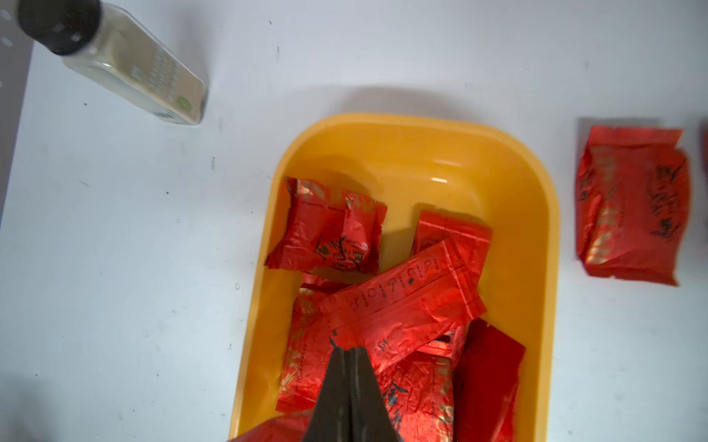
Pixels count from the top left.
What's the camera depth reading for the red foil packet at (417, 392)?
16.5 centimetres

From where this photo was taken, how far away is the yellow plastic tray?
19.9 centimetres

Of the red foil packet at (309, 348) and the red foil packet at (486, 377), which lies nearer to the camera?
The red foil packet at (486, 377)

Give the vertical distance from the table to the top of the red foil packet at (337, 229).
6.2 centimetres

